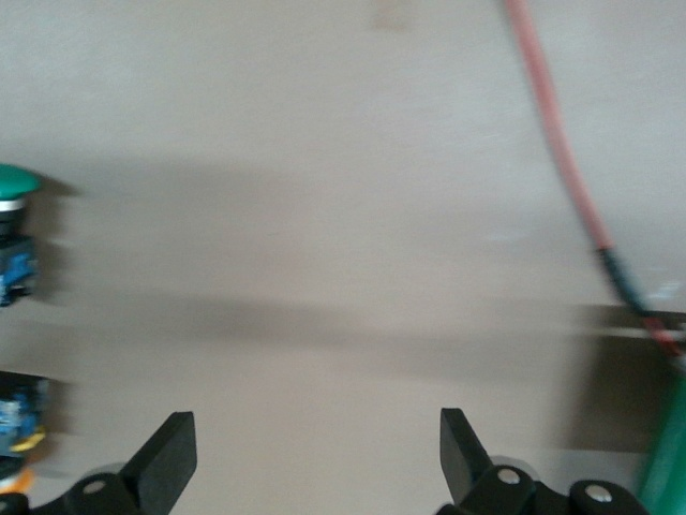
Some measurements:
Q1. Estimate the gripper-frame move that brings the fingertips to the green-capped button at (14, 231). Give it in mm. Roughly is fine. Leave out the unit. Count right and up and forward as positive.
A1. (-177, +73, +75)

